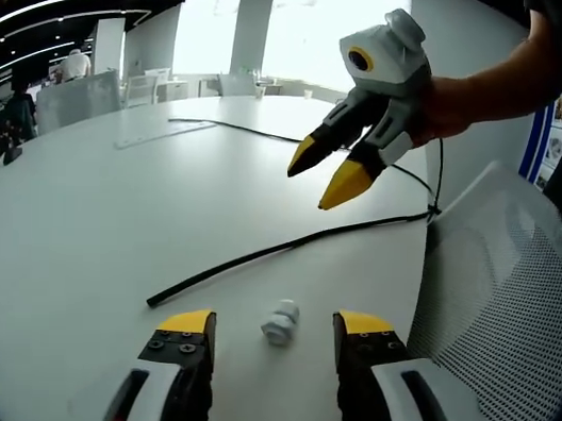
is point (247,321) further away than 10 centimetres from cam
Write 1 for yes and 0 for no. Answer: 1
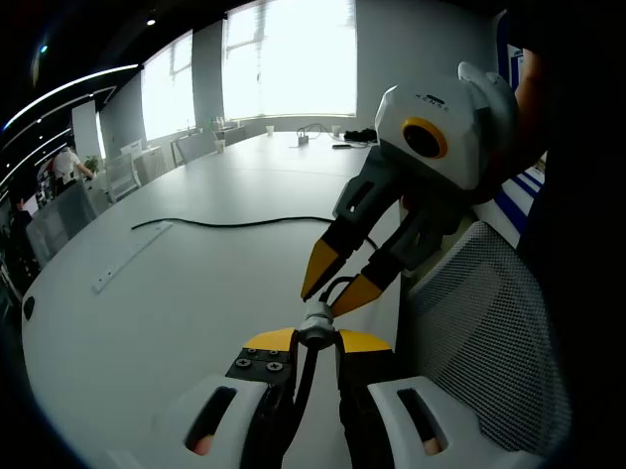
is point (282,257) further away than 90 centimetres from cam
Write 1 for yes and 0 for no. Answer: 0
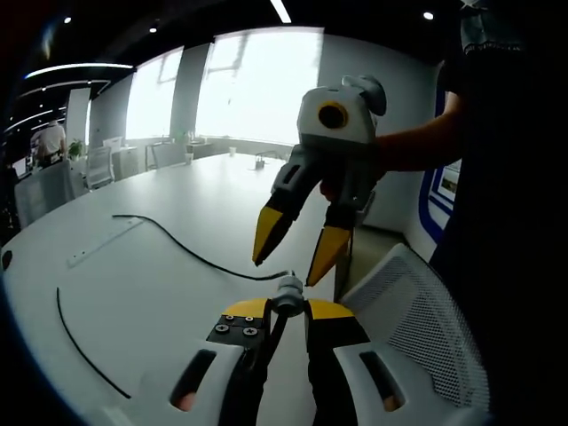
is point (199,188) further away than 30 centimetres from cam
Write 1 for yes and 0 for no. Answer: 1
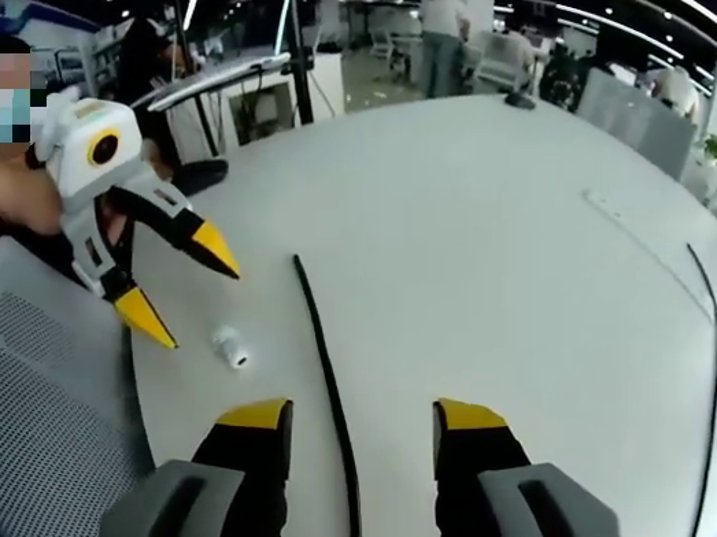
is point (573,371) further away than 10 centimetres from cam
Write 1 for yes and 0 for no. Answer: 1
